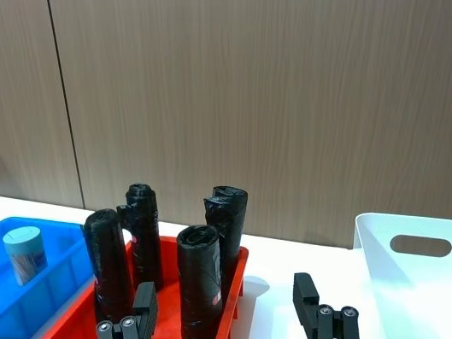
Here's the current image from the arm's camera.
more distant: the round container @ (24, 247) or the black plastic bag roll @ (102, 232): The round container
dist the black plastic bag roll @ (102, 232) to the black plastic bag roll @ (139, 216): 3.6 inches
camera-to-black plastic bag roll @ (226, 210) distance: 16.6 inches
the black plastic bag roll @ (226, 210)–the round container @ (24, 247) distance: 11.7 inches
